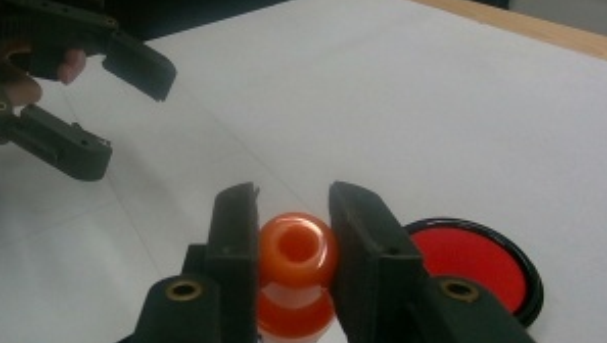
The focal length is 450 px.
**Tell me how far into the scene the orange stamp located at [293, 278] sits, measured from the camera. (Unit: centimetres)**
8.9 cm.

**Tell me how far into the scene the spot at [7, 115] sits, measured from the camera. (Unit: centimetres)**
16.8 cm.

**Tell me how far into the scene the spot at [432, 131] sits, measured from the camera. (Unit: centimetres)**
32.0 cm.

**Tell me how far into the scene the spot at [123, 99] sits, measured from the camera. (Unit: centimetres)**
37.3 cm.

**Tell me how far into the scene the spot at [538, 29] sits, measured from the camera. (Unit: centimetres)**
48.5 cm.

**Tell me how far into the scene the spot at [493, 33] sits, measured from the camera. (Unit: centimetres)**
44.6 cm.

